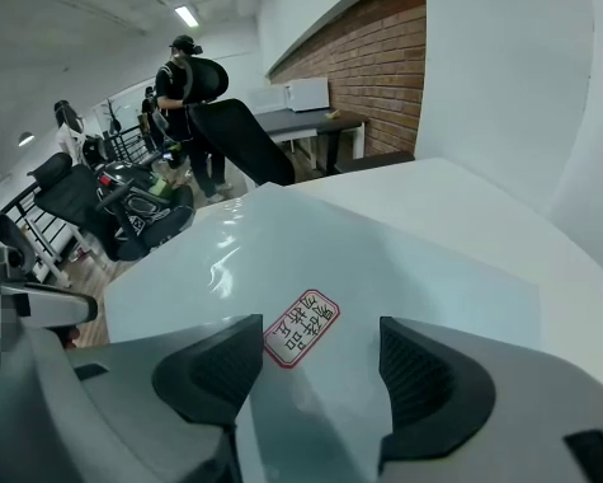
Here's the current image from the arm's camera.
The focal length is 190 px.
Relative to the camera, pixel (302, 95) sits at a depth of 129 centimetres.
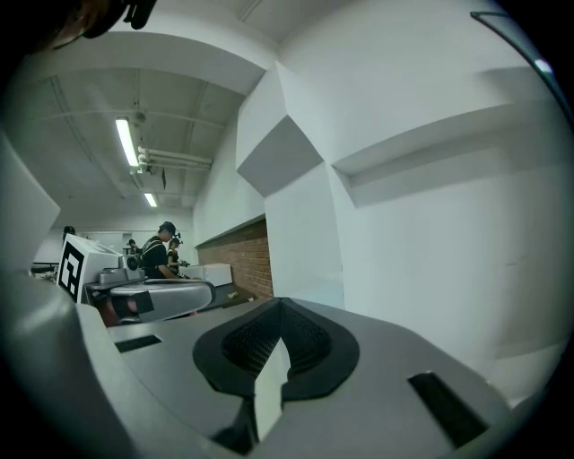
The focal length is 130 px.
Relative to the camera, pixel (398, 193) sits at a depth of 40 centimetres.
